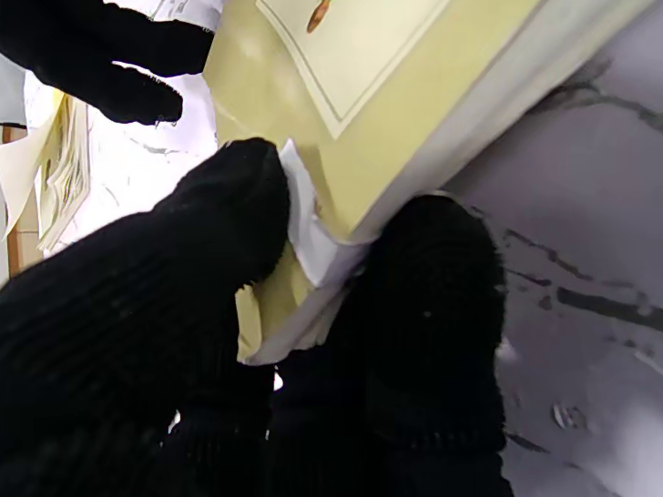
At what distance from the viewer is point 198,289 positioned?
66mm

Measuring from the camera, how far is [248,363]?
0.11 metres

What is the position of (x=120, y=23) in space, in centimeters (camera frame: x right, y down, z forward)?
(-8.0, -8.7, 18.0)

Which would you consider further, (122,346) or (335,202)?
(335,202)

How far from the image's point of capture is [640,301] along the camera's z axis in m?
0.09

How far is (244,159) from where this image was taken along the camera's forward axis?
0.09 m

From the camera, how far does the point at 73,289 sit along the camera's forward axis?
0.06 metres

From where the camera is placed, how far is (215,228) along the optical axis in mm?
72

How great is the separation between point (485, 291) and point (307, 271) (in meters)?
0.03

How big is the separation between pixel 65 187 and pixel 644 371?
422mm

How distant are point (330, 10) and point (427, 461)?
0.09 m

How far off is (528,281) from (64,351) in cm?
8.2

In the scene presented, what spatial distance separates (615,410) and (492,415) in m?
0.02

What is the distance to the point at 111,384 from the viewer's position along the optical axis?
0.06 m

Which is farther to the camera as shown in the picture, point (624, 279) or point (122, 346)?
point (624, 279)

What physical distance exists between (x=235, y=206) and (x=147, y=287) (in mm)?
23

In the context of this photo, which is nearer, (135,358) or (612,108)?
(135,358)

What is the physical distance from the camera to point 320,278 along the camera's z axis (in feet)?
0.31

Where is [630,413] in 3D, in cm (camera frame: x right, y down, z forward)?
(4.5, 2.6, 8.8)

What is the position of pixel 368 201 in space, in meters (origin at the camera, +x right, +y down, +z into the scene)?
(0.006, -0.008, 0.088)

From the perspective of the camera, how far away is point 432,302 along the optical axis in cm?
8.0
